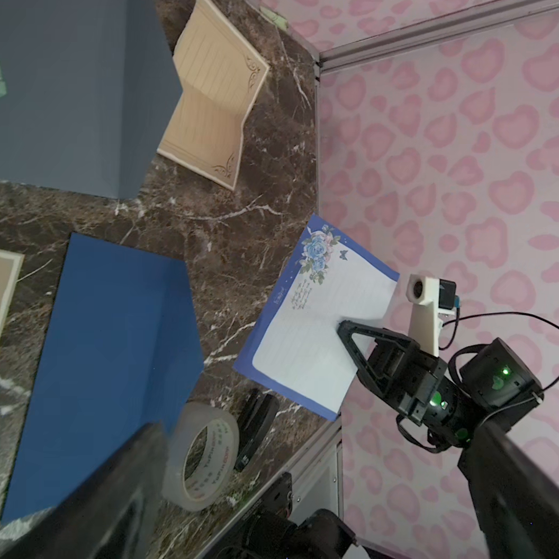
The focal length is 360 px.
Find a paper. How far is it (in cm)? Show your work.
Location: (318, 342)
Edges: (283, 394), (360, 246)
Span in pixels = sqrt((360 - 283)**2 + (394 - 246)**2) = 167 px
Physical span ~ 16.2 cm
Distance from the camera = focal length * physical span / span in pixels = 360 * 16.2 / 167 = 34.9 cm
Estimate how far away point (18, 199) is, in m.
0.286
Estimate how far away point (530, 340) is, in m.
0.634
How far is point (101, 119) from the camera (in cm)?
34.3
